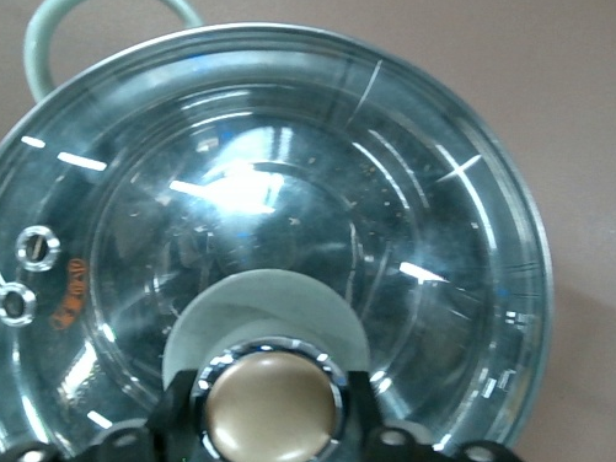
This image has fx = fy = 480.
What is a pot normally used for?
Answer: It is used for cooking food.
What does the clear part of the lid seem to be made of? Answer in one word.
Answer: Glass
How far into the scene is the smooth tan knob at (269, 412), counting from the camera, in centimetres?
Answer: 13.7
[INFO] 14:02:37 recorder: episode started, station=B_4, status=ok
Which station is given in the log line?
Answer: Station B_4
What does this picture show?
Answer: A round, see-through lid with a shiny tan knob sits on a pot with a pale green handle, seen from above on a brownish surface.
